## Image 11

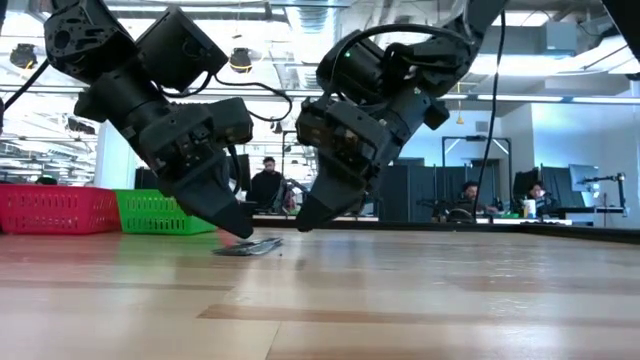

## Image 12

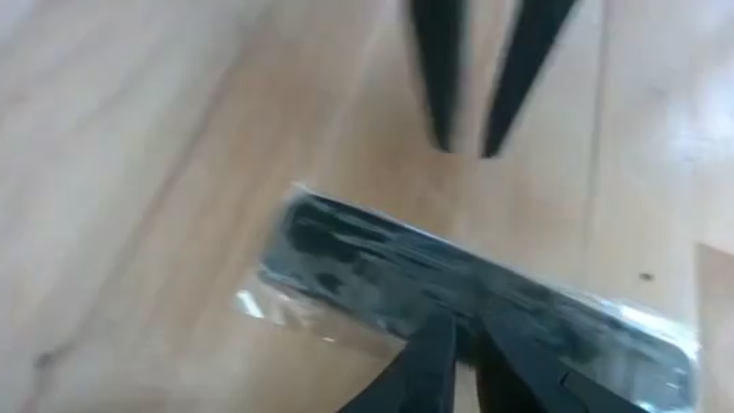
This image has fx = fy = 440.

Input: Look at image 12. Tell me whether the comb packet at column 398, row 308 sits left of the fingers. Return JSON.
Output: {"answer": true}
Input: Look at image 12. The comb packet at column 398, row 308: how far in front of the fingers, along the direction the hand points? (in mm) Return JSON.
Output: {"answer_mm": 9}
